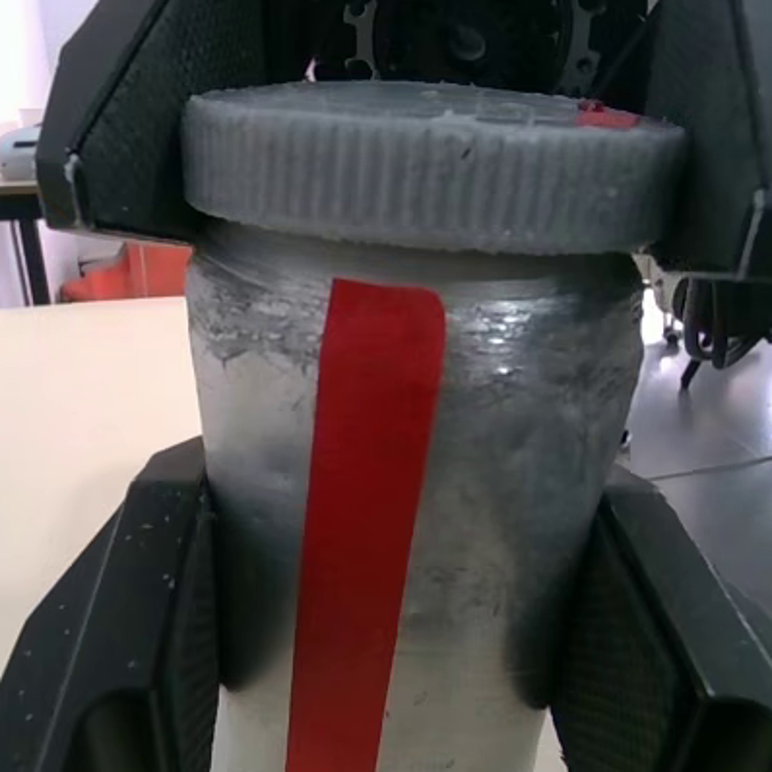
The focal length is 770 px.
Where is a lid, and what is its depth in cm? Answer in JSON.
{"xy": [435, 165], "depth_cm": 5.6}
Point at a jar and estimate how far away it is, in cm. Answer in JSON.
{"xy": [406, 584], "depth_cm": 6.9}
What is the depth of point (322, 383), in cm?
6.3
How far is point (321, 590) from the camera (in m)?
0.07
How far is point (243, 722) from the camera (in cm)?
8.5
